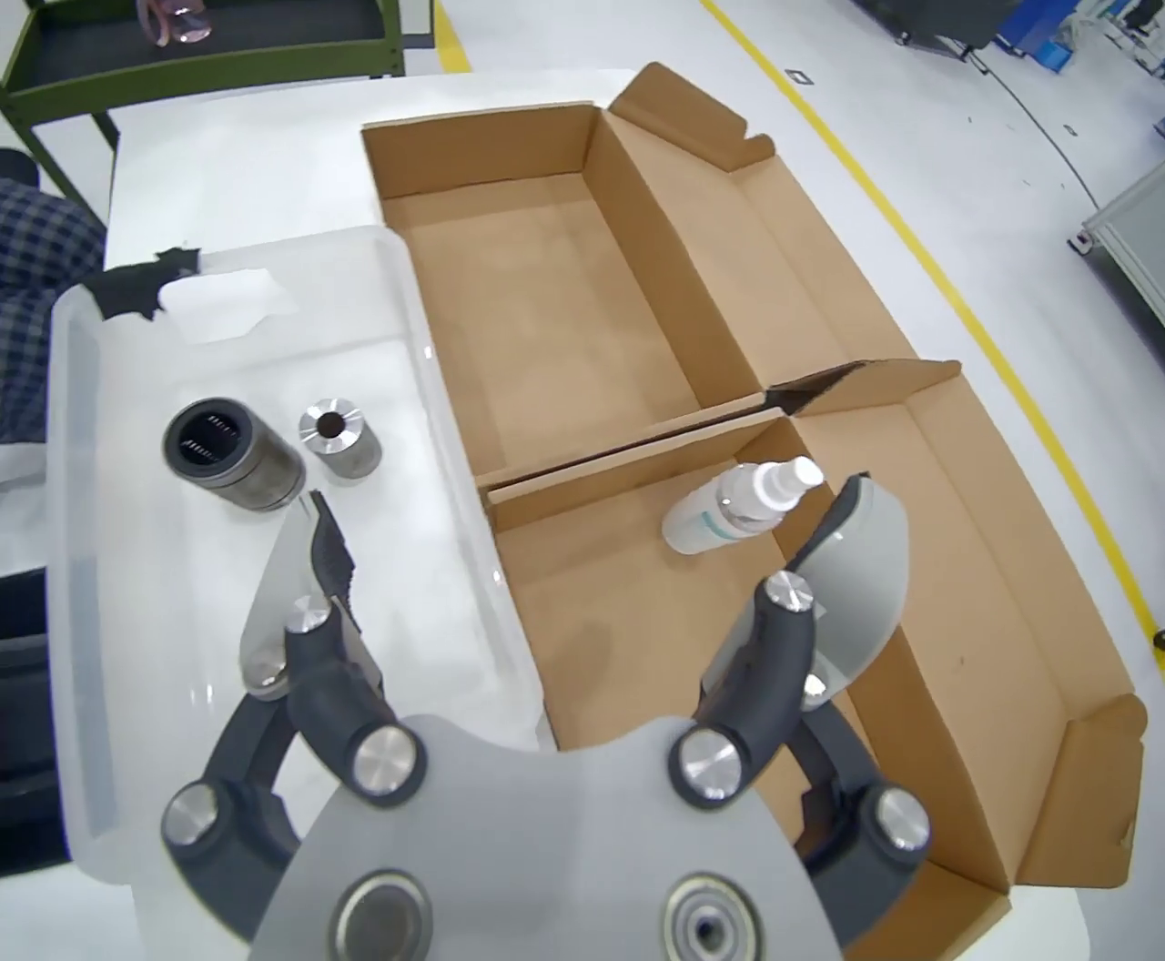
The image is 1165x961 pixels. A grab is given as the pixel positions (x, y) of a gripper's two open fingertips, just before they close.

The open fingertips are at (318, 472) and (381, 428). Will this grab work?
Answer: Yes

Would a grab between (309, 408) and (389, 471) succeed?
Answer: Yes

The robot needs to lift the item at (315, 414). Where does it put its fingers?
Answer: [[302, 404], [384, 485]]

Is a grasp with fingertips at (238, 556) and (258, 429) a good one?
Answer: No

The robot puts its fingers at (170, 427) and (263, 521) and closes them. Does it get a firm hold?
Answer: Yes

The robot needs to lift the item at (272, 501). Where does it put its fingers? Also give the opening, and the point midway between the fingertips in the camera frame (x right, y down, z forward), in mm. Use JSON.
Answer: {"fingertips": [[191, 504], [279, 411]], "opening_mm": 74, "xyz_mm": [-204, -4, 264]}

